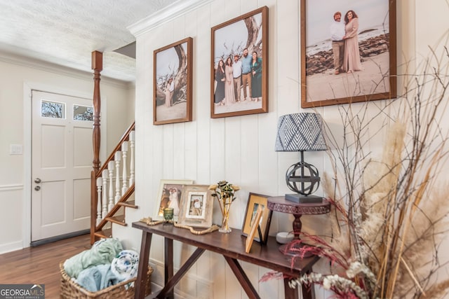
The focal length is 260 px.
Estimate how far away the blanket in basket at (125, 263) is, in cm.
202.7
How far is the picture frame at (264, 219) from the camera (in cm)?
149.1
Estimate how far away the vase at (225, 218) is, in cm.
163.0
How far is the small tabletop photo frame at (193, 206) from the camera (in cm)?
176.5
